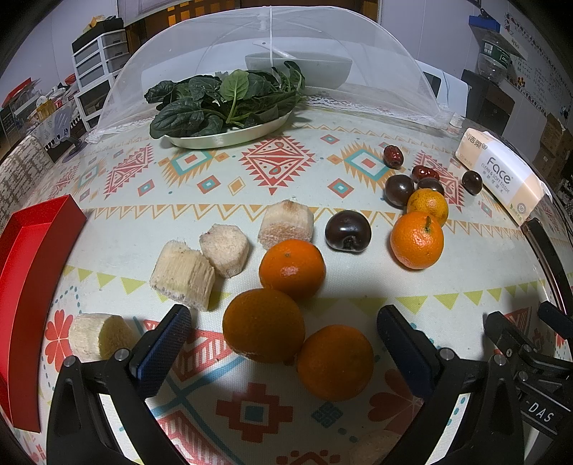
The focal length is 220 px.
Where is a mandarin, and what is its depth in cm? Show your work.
Location: (293, 268)
Edge pixels: (264, 256), (324, 279)
Size in the image = √((324 − 264)² + (279 − 256)²) = 64 px
Real size ≈ 3.2 cm
Depth = focal length × real size / size in the image = 220 × 3.2 / 64 = 11.0 cm
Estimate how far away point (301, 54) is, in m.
0.31
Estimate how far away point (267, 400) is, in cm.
8.7
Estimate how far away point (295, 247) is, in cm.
10.6
